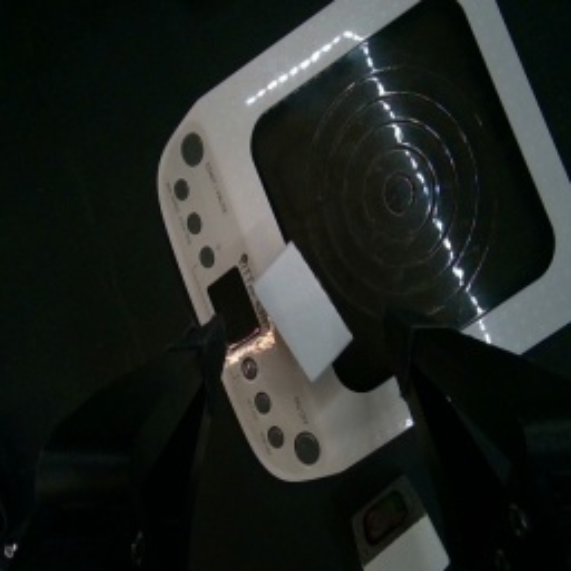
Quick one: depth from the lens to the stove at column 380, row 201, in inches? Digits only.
6.9
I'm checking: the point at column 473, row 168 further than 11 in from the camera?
No
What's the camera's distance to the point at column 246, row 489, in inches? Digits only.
7.3
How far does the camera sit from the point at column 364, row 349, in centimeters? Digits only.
17.4
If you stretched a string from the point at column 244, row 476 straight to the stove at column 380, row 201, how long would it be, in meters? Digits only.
0.129
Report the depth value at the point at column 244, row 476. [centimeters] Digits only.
18.7
